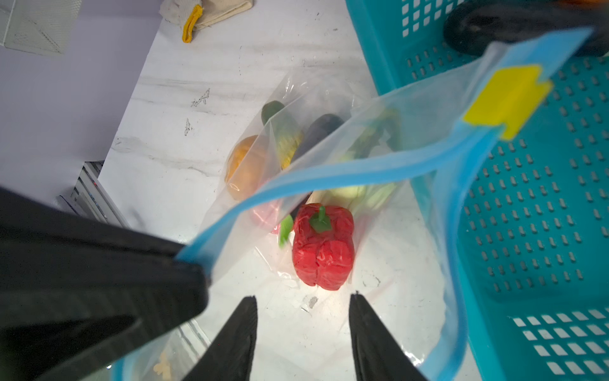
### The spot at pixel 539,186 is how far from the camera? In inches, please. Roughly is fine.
8 inches

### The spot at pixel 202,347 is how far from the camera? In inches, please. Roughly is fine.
15 inches

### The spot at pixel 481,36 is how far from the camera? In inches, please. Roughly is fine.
8 inches

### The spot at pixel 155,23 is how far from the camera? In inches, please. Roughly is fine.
17 inches

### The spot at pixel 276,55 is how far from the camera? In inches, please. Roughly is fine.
12 inches

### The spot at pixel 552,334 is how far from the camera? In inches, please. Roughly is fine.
7 inches

